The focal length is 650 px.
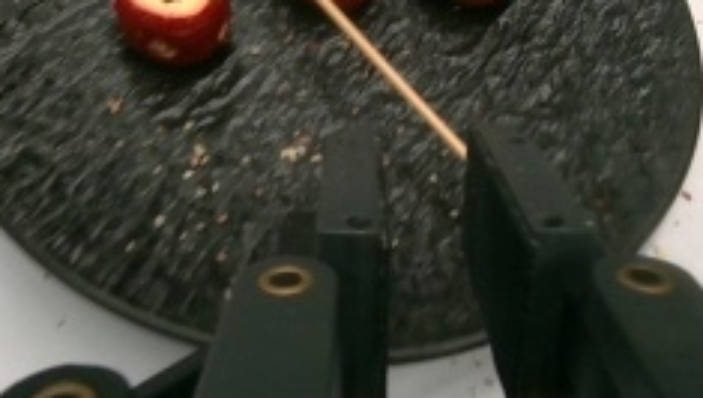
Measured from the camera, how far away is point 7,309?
15.1cm

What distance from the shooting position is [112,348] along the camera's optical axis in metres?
0.150

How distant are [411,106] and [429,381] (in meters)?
0.071

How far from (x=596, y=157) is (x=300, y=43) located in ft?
0.284

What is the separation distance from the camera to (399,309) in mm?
140

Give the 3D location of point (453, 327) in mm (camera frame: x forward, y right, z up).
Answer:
(137, 21, -26)

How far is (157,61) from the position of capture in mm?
171

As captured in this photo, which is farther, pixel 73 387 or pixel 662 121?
pixel 662 121

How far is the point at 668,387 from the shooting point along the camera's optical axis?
0.055m

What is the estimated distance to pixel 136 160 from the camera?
15.5 cm

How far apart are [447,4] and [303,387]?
161 mm

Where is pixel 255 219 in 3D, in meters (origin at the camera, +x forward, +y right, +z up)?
(0.152, -0.022, -0.005)

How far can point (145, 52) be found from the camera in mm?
167

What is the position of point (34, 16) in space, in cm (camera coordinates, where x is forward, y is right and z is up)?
(16.8, -8.4, 4.9)

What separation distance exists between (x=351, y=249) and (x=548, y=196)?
0.026m

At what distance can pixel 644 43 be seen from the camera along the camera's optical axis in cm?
18.3

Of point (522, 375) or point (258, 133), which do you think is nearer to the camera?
point (522, 375)

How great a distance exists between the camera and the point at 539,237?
0.241ft

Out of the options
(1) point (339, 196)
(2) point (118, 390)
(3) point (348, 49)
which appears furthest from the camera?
(3) point (348, 49)

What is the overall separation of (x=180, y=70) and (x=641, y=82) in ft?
0.416

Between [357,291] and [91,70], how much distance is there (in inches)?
4.75

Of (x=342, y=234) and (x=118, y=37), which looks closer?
(x=342, y=234)

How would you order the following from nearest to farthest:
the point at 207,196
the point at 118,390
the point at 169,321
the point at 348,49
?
the point at 118,390 < the point at 169,321 < the point at 207,196 < the point at 348,49
